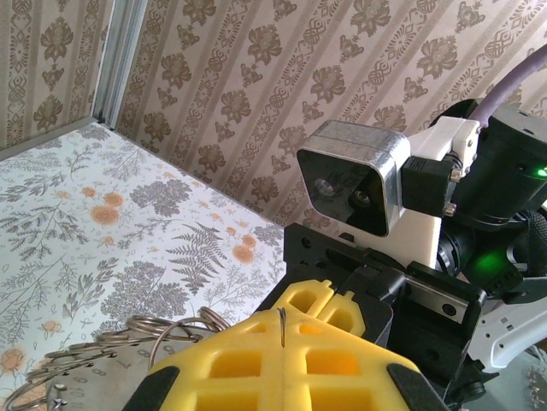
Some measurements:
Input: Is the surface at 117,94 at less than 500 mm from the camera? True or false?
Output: false
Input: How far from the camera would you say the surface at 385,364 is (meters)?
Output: 0.064 m
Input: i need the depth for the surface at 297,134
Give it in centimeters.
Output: 69.6 cm
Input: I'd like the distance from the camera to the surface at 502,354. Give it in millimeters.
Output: 432 mm
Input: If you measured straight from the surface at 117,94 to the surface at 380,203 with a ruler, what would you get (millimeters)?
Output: 745 mm
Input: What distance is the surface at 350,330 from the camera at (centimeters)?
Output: 13.0 cm
